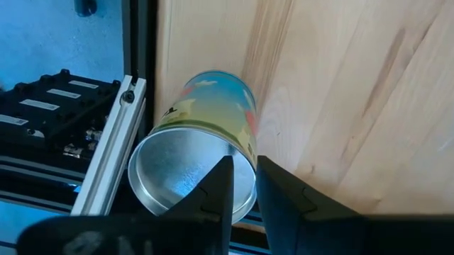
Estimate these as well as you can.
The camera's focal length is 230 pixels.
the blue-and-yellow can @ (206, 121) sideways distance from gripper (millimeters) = 21 left
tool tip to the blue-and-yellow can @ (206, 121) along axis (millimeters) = 8
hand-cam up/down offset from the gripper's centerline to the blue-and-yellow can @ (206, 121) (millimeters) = 19 up
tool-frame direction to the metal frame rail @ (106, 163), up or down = down
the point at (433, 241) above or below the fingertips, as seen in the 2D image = below
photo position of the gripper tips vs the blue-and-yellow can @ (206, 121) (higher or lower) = lower
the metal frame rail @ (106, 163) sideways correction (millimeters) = 105 left
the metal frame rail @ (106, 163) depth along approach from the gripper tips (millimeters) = 63
